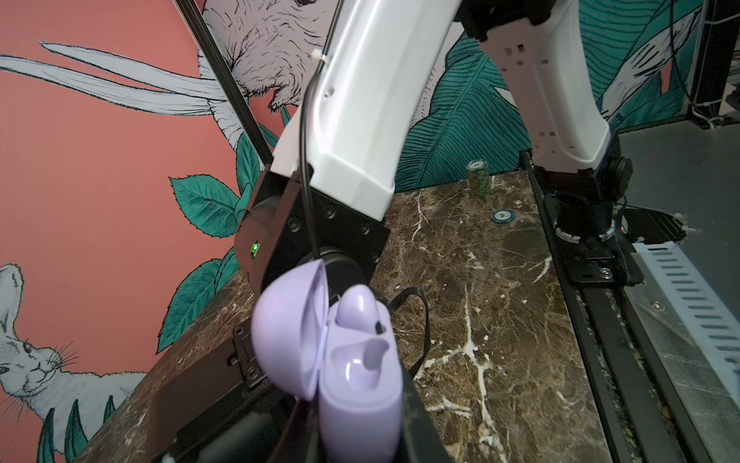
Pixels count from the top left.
Tell me how much more distant the spot at pixel 60,396 is than the lid @ 288,333. Report lengths in millimetres. No need to be exact.
approximately 385 mm
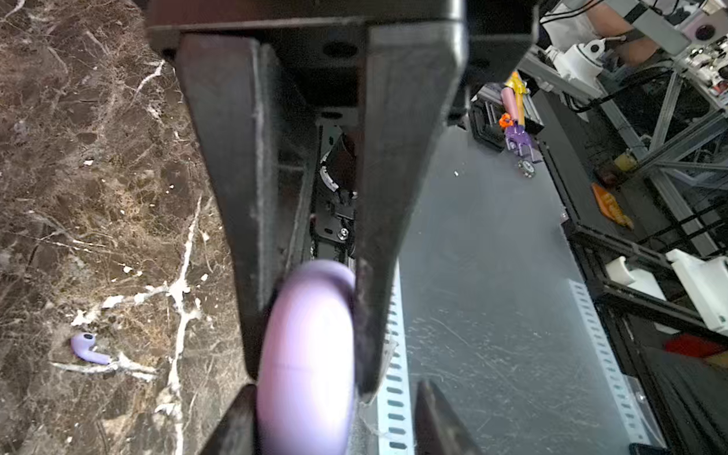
Tell me how much more distant the spot at pixel 603,430 is than the spot at pixel 162,301. Report lengths in millimetres. No need to be exact.
approximately 204 mm
